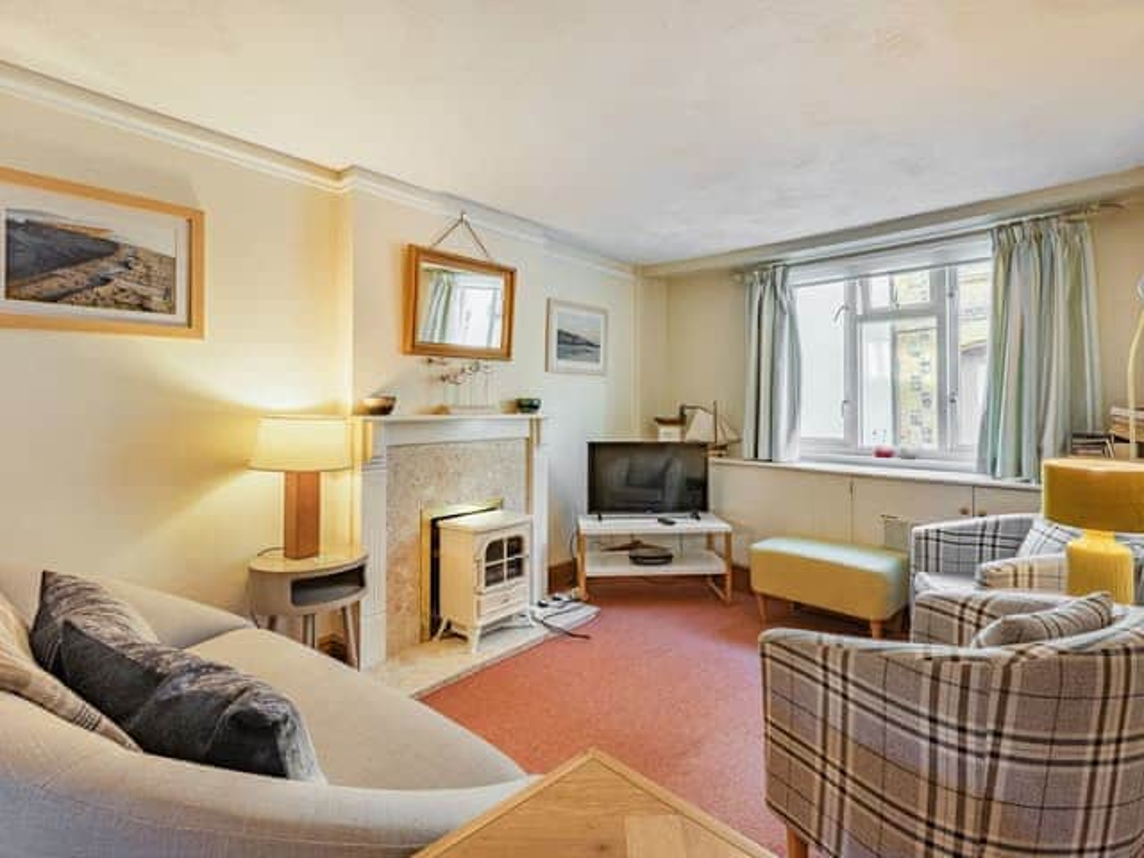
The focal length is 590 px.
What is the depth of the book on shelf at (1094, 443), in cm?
290.8
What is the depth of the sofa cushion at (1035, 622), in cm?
127.8
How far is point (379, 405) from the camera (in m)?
2.816
